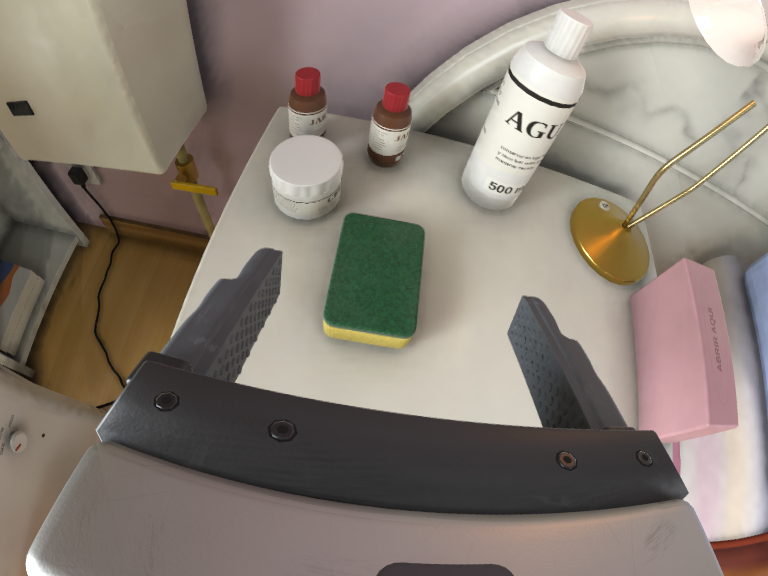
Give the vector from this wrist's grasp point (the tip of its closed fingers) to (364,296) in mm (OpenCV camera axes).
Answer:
(-21, 3, 114)

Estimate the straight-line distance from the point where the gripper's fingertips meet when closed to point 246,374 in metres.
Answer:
0.164

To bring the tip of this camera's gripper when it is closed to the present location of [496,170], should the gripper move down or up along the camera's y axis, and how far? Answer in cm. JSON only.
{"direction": "up", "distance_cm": 10.4}

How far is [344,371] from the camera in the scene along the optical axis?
10.78 inches

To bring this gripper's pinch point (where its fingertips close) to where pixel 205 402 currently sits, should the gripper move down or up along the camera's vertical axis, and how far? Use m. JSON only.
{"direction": "down", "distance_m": 0.017}

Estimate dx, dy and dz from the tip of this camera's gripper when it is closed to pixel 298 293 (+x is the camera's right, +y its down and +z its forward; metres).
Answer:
(-0.074, 0.002, 0.143)

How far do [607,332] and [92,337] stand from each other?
0.973 meters

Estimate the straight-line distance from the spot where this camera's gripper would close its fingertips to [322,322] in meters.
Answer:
0.148

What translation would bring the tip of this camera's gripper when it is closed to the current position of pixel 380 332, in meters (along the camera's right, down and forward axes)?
(-0.009, 0.027, 0.106)

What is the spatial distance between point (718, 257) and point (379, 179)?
547 millimetres

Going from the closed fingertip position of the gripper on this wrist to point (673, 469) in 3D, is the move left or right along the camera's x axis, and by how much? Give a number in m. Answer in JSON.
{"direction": "right", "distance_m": 0.054}

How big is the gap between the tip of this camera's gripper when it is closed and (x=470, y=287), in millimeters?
179

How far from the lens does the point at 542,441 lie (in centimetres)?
6.4

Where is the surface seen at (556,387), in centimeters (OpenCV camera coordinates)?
(5.4, 3.1, 10.9)

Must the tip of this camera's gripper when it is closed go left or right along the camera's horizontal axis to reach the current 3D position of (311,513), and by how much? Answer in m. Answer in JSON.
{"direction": "left", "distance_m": 0.017}

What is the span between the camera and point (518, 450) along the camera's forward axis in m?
0.061

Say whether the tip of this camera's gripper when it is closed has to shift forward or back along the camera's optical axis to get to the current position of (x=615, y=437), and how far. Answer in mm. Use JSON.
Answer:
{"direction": "back", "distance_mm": 86}

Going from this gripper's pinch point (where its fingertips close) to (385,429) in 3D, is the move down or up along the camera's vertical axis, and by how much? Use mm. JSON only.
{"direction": "down", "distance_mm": 21}

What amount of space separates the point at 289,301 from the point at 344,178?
0.134 metres

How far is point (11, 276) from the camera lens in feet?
2.005
